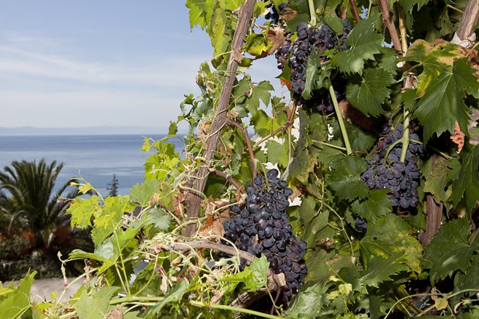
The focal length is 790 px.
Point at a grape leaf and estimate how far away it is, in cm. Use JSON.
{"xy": [442, 107], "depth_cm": 123.3}
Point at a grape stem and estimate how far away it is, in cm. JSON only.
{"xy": [340, 120], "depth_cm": 137.7}
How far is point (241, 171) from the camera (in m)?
1.580
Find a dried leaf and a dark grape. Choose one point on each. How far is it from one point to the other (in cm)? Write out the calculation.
Dried leaf: pixel (215, 219), depth: about 142.3 cm
Dark grape: pixel (269, 231), depth: about 133.7 cm
Difference in the image plane: about 9.3 cm
Depth difference = 142.3 - 133.7 = 8.6 cm
Straight-line distance = sqrt(difference in the image plane^2 + depth difference^2) = sqrt(9.3^2 + 8.6^2) = 12.7 cm
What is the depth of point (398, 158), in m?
1.337
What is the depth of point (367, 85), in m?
1.319
